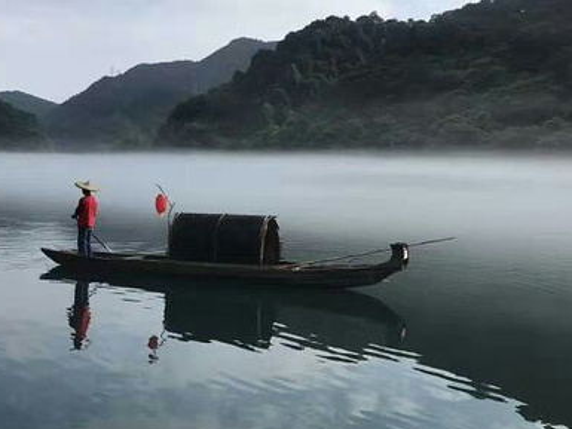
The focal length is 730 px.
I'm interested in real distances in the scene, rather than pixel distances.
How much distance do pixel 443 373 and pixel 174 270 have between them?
14448 millimetres

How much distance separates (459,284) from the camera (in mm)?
33269

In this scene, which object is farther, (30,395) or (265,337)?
(265,337)

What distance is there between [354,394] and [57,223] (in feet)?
135

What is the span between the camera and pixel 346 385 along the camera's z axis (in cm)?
1894

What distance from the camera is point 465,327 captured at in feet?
82.8

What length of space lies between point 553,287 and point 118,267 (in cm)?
1945

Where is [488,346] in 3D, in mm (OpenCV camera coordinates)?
(6243, 4074, 22772)

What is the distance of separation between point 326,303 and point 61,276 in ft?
40.6

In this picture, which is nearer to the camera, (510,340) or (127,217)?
(510,340)

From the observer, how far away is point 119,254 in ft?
109

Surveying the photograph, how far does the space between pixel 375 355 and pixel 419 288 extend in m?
10.9

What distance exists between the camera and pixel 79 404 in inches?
657

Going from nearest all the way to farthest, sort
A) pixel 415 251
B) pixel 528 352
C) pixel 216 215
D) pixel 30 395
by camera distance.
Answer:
pixel 30 395
pixel 528 352
pixel 216 215
pixel 415 251

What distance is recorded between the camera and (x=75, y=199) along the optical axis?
78.6 m

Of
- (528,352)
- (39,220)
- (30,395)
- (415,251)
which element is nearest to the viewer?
(30,395)

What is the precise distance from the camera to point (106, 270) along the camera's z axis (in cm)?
3243

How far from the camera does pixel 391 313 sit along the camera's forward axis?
89.5 ft

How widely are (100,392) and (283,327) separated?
865cm

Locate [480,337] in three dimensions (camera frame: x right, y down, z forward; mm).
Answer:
(6298, 3979, 23830)

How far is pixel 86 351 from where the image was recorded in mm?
21154

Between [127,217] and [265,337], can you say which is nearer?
[265,337]

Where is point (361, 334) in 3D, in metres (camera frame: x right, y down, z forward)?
(2.51, 3.96, 24.36)
